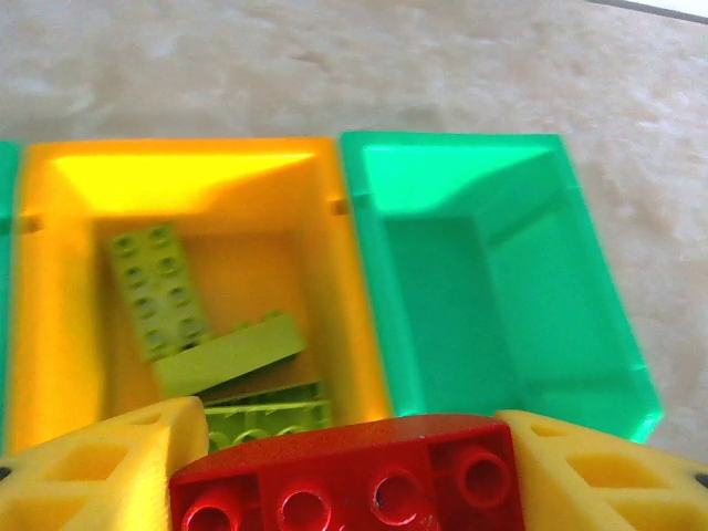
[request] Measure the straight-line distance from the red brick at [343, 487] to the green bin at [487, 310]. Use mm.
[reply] Straight line: 217 millimetres.
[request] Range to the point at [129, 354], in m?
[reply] I'd estimate 0.21 metres.
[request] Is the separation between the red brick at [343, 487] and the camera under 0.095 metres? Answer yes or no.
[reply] yes
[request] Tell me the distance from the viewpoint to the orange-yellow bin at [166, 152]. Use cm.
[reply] The camera is 17 centimetres from the orange-yellow bin at [166, 152].
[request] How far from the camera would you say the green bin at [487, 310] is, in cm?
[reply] Close to 27 centimetres.
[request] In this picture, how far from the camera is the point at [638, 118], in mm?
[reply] Approximately 360 millimetres.
